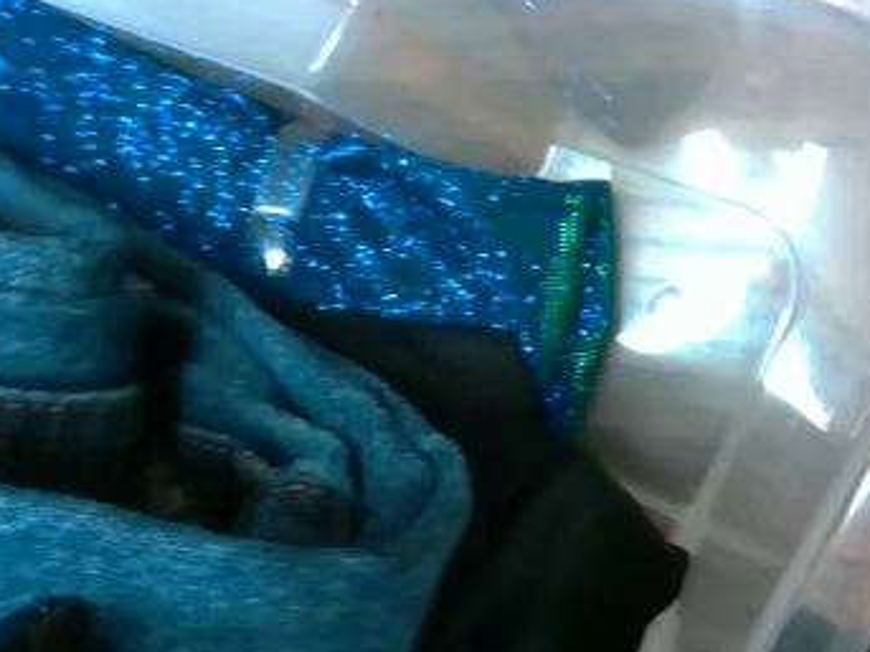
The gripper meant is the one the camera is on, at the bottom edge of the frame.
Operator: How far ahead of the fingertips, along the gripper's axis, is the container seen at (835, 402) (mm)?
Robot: 99 mm.
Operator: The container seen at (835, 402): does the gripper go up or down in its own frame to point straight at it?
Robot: Down.
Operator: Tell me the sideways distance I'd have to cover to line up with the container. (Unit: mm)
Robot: Right 98 mm.
